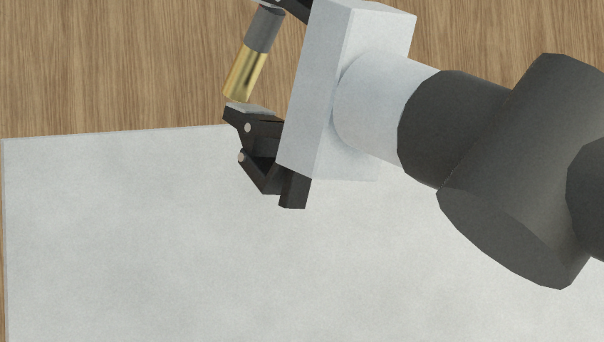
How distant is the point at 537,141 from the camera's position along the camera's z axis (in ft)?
3.359

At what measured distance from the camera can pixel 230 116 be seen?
1.189 metres

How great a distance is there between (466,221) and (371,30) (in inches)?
4.66

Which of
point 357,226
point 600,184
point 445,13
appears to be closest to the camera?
point 600,184

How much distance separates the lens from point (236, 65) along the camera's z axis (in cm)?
119.2

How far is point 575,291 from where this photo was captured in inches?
48.68

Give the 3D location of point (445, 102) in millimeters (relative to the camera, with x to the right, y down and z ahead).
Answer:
(64, -30, 1073)

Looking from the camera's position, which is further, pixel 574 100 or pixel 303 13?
pixel 303 13

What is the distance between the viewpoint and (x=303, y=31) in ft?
7.123

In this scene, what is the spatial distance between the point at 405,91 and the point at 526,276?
0.100m

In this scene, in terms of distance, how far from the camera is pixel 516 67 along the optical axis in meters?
2.157

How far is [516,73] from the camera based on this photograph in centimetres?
215.5

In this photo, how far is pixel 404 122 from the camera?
1083 millimetres

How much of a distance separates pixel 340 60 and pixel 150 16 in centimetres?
107.3

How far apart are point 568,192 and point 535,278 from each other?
6.0cm

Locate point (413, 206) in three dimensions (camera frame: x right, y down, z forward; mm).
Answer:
(58, 19, 1253)

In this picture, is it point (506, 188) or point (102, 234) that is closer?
point (506, 188)

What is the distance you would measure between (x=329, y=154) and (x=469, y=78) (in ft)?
0.275

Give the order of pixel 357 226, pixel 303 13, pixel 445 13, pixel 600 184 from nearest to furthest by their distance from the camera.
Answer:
pixel 600 184 < pixel 303 13 < pixel 357 226 < pixel 445 13

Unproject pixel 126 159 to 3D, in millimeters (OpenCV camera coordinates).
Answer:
(-92, -6, 1263)

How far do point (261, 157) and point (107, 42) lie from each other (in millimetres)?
1007

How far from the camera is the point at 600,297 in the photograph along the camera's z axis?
1.235 metres

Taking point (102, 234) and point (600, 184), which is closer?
point (600, 184)
